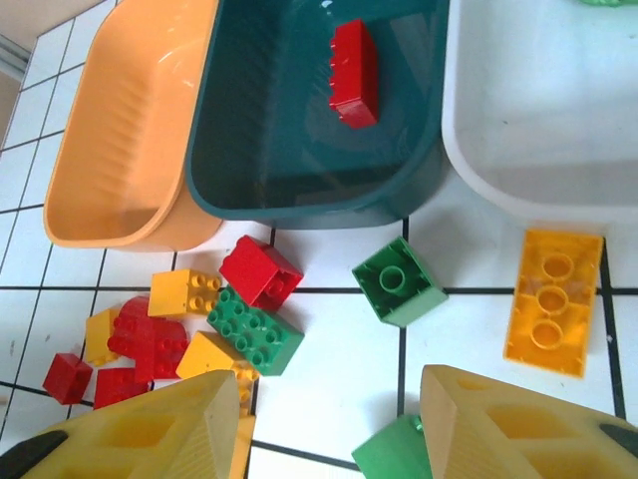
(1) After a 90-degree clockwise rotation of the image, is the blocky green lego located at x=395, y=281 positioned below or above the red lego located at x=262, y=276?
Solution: below
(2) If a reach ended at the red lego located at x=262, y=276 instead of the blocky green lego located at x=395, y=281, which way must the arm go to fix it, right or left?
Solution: right
